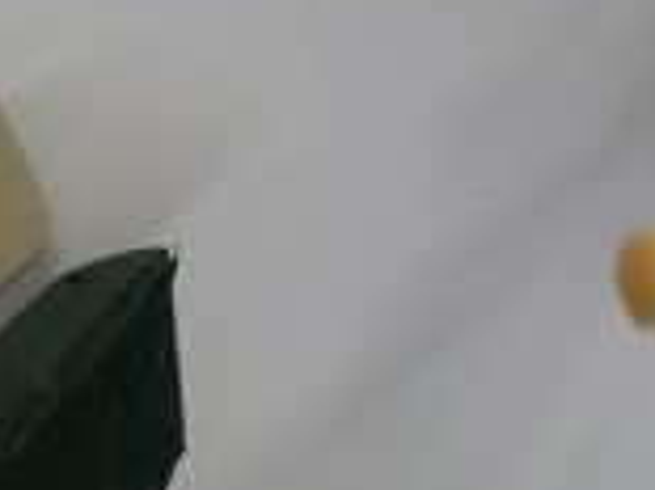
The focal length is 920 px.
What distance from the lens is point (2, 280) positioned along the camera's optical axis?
0.267m

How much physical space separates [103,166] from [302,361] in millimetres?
100

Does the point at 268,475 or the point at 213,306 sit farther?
the point at 213,306

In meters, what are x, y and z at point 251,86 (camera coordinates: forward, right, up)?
(0.314, -0.025, 0.053)

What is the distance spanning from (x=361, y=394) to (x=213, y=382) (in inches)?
1.55

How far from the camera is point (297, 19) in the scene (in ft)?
1.095

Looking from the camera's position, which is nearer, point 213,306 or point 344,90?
point 213,306

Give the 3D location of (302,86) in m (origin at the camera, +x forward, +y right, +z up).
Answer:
(0.311, -0.008, 0.053)

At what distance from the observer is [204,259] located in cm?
27.0

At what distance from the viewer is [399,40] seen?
0.321 m

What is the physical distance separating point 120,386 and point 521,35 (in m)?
0.261

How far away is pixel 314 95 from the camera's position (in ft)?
1.013

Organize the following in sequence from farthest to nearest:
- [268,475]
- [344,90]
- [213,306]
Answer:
[344,90] > [213,306] > [268,475]

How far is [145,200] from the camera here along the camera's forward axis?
0.944 feet

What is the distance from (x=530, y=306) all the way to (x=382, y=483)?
64 millimetres

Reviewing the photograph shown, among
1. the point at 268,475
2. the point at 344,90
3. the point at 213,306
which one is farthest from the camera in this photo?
the point at 344,90

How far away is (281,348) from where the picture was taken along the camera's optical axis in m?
0.249

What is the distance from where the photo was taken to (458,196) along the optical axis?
0.900 feet

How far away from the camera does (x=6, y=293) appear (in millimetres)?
270

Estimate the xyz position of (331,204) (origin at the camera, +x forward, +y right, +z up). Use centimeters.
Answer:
(27.8, 0.2, 1.2)

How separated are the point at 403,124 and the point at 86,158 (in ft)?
0.334

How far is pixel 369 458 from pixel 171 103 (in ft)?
0.480
